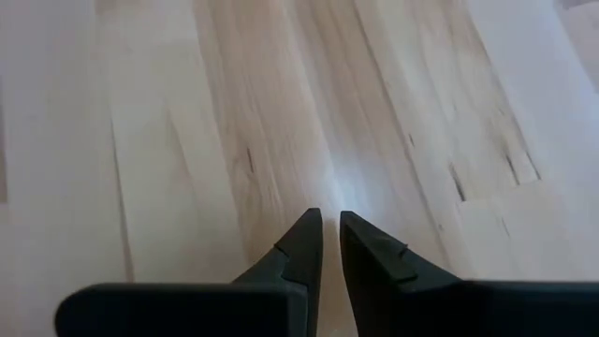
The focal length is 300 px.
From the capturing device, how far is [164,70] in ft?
0.450

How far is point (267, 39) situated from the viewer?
14.3 cm

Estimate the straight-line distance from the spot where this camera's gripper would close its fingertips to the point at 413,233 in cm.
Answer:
3.9

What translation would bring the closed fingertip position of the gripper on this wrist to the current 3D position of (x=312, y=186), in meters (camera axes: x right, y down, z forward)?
(-0.007, -0.012, 0.019)

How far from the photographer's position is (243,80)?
138 millimetres

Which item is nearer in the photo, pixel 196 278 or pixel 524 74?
pixel 196 278

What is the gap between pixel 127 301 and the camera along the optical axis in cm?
3.4

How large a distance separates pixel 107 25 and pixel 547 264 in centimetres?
22.1

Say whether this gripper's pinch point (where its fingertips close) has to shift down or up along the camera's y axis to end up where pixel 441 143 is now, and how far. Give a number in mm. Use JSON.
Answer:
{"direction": "up", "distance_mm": 31}

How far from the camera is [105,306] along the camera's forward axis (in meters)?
0.034

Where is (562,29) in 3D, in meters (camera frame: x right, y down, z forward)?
(0.129, -0.070, 0.150)

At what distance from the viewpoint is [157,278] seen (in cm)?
11.8

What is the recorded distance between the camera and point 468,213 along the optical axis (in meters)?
0.128

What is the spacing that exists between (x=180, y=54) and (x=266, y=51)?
0.130 ft

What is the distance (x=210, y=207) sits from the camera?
124 mm

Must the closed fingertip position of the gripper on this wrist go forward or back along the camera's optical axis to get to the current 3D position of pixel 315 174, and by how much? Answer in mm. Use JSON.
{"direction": "forward", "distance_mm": 20}

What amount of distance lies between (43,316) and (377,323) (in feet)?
0.406

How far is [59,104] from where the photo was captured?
13.2 cm

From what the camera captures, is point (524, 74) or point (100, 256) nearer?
point (100, 256)

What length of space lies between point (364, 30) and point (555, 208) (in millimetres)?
116

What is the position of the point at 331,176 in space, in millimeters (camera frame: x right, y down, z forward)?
(12, 2, 129)

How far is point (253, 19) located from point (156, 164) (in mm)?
81

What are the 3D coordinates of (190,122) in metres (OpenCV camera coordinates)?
(-0.049, -0.021, 0.132)

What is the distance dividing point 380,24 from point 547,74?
83mm
